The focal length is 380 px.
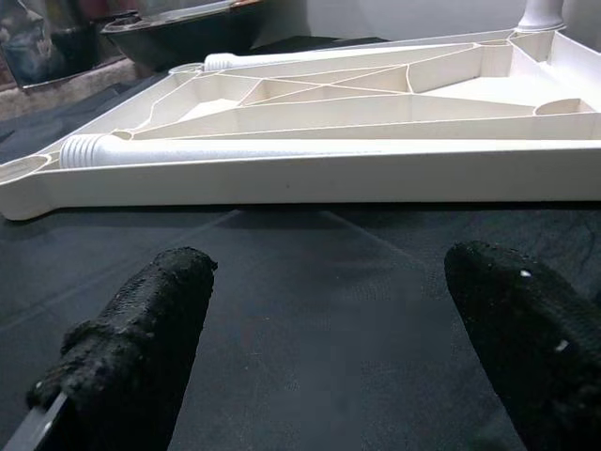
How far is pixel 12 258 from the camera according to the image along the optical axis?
0.228 meters

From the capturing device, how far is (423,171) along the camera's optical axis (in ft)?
0.655

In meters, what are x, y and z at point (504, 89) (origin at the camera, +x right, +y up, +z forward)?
(0.178, 0.120, 0.335)

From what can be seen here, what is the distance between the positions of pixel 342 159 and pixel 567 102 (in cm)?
14.3

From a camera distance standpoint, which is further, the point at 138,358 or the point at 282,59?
the point at 282,59

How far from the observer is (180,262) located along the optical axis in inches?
3.25

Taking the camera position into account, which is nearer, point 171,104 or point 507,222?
point 507,222

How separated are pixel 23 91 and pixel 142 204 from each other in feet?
2.728

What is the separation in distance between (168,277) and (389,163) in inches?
6.02

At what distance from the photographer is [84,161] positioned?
0.862ft

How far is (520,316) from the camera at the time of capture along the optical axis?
68 millimetres

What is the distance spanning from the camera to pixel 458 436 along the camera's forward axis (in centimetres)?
10.8

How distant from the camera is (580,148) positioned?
174 mm

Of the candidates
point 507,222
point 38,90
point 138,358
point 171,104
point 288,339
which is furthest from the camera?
point 38,90

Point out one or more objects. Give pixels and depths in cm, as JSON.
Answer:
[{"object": "loose threaded leg", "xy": [281, 149], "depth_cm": 22.4}]

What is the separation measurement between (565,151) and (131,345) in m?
0.198

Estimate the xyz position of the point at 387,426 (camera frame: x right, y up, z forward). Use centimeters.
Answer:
(2.5, -6.1, 11.4)

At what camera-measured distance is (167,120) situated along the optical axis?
1.299 ft
